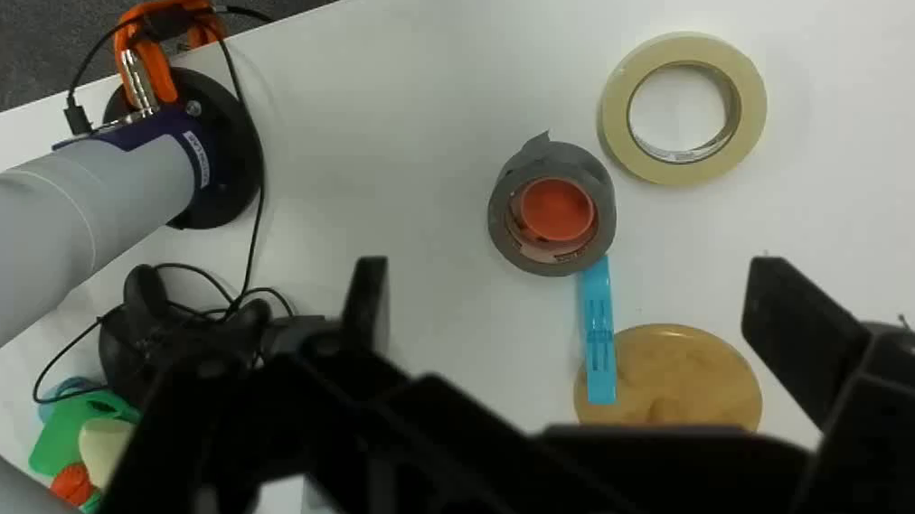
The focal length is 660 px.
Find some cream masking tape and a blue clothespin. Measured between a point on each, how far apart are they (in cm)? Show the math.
Cream masking tape: at (616, 113), depth ≈ 52.8 cm
Blue clothespin: at (598, 335), depth ≈ 56.3 cm
Difference across the image ≈ 18.5 cm
Depth difference = 56.3 − 52.8 = 3.5 cm
Straight-line distance = √(difference across the image² + depth difference²) = √(18.5² + 3.5²) = 18.8 cm
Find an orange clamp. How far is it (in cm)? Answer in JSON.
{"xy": [155, 71], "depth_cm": 59.2}
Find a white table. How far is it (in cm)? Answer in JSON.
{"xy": [397, 137], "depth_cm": 58.9}
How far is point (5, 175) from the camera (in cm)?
43.7
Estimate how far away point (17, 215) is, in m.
0.409
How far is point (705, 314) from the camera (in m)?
0.587
